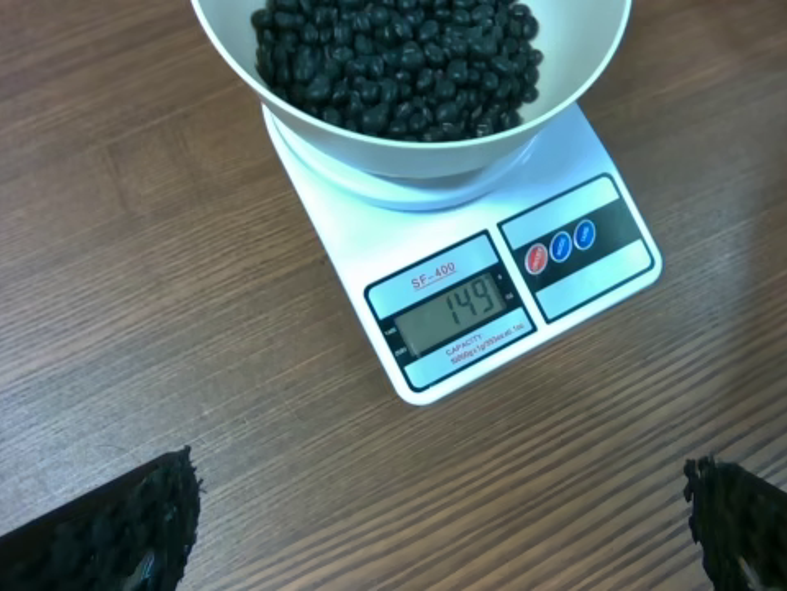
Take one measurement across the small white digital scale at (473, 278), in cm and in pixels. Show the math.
Real span ≈ 15.0 cm
Edge pixels: (333, 263), (594, 133)
Span in the image = √((594 − 333)² + (263 − 133)²) = 292 px
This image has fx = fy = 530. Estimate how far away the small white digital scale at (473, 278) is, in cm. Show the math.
Depth = focal length × real span / span in the image = 530 × 15.0 / 292 = 27.2 cm
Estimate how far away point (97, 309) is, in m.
0.254
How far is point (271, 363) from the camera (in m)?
0.257
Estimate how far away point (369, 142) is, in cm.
17.6
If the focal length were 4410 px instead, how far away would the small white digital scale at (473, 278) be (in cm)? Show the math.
Depth = focal length × real span / span in the image = 4410 × 15.0 / 292 = 226.5 cm
